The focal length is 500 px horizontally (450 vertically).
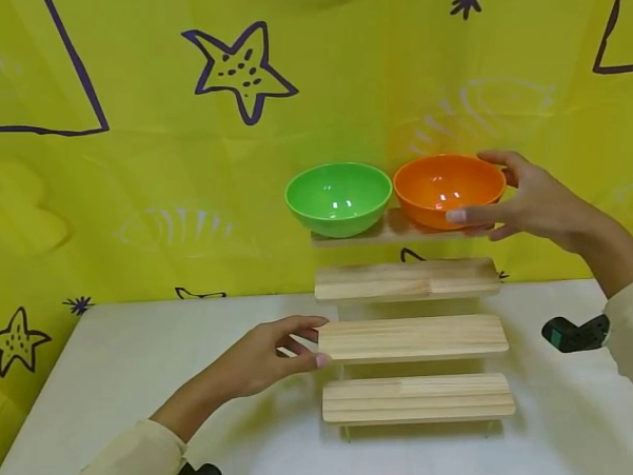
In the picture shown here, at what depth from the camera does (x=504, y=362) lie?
59.3 centimetres

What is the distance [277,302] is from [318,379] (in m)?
0.160

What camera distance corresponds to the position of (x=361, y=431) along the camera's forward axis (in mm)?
537

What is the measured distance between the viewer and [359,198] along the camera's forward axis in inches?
21.66

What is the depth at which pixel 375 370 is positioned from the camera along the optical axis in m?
0.687

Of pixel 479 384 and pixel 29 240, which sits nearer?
pixel 479 384

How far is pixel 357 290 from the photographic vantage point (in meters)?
0.540

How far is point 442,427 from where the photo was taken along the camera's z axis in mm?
535

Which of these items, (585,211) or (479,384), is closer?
(585,211)

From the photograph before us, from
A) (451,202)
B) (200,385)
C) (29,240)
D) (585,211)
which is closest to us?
(585,211)

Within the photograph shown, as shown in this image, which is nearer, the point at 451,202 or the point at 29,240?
the point at 451,202

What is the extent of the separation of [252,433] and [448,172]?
39.5 cm

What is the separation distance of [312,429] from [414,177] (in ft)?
1.111

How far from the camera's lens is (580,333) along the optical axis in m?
0.414

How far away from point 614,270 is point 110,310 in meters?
0.664

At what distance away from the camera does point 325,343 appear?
0.535m

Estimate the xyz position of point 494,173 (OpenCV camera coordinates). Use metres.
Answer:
(0.186, -0.074, 0.523)

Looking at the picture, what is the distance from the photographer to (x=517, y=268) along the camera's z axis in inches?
26.82

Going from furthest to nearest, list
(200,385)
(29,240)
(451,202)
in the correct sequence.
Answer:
1. (29,240)
2. (451,202)
3. (200,385)

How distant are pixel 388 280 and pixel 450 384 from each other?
0.139 m

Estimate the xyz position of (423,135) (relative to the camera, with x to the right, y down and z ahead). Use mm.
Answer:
(115, -120, 540)

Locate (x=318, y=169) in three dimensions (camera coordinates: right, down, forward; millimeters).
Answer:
(2, -79, 537)

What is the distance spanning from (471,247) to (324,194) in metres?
0.242
